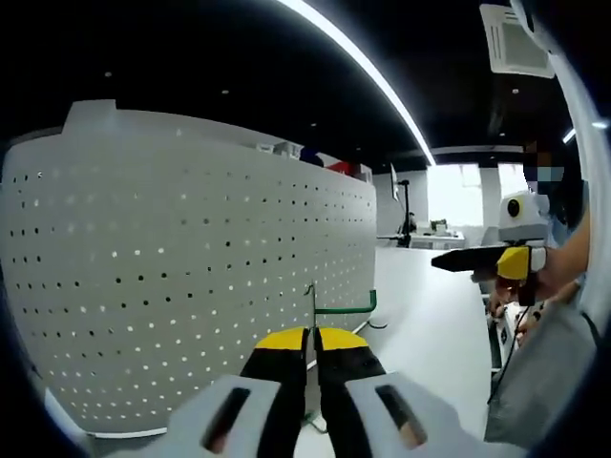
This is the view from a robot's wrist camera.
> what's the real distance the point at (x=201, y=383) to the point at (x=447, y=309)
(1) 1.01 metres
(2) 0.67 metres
2
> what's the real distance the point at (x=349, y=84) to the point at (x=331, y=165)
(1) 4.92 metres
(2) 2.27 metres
2
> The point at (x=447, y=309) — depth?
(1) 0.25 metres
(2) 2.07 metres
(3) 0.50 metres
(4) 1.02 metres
3
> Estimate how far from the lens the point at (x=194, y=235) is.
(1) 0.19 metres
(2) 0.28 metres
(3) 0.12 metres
1
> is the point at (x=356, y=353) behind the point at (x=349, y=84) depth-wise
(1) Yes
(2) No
2
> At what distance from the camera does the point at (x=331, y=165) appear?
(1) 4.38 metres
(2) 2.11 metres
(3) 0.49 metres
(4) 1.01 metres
1
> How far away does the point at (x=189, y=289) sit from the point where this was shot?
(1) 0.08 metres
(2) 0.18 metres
2
